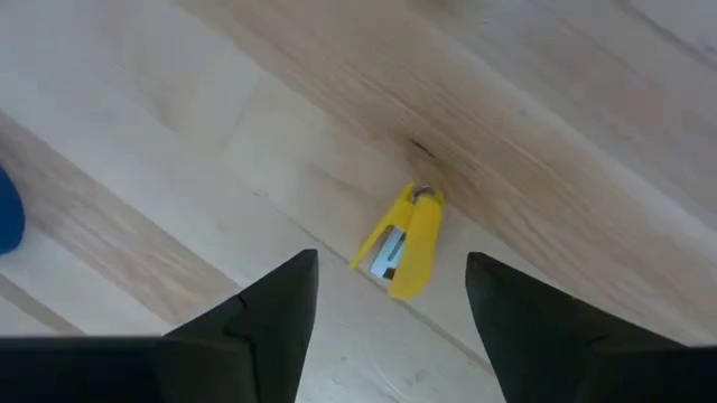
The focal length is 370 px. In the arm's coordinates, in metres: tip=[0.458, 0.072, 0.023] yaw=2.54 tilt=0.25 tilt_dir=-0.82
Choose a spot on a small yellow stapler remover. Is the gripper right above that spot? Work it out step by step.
Small yellow stapler remover: pixel (401, 264)
Where the gripper would land: (403, 245)
Gap right in the image: about -0.001 m
Gap up in the image: about -0.008 m
Image right, in the arm's axes = (cos(yaw), sin(yaw)) = (cos(2.54), sin(2.54)) = (-0.824, 0.566)
Image up, in the arm's axes = (-sin(yaw), cos(yaw)) = (-0.566, -0.824)
Move = gap right * image right + gap up * image up = -0.001 * (-0.824, 0.566) + (-0.008) * (-0.566, -0.824) = (0.005, 0.006) m
Goal = tip + move = (0.458, 0.072) + (0.005, 0.006) = (0.463, 0.078) m
Distance to move = sqrt(0.005^2 + 0.006^2) = 0.008 m
Lined up (within 0.02 m)? 0.008 < 0.02, so yes
